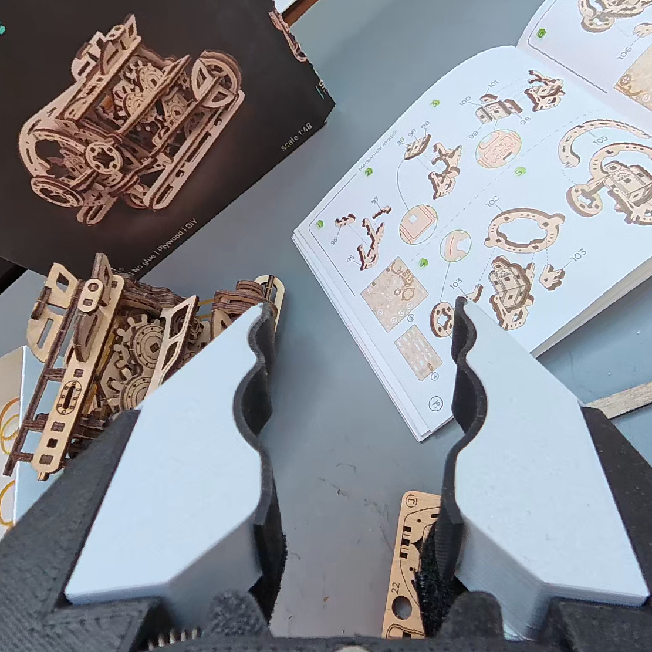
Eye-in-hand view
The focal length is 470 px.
In this image, the depth of the spot at pixel (6, 114) is roughly 0.23 meters.
The difference in camera distance, the spot at pixel (217, 119) minus the spot at pixel (475, 394), is 0.17 meters.
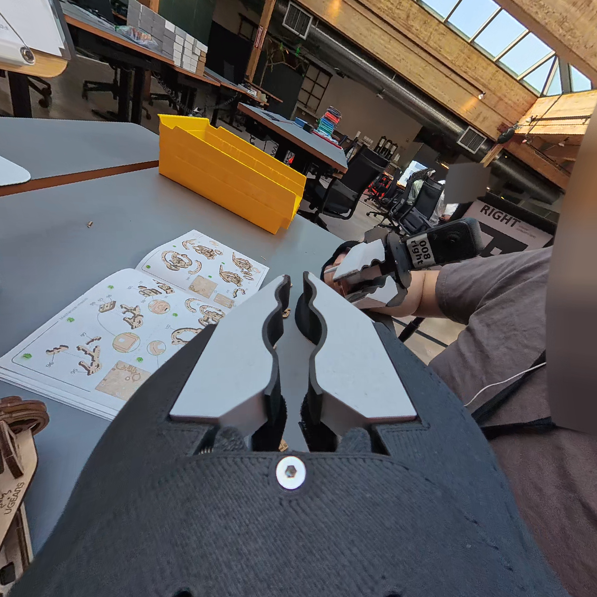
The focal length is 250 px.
In this image, the depth of the spot at pixel (14, 96) is roughly 1.65 meters.
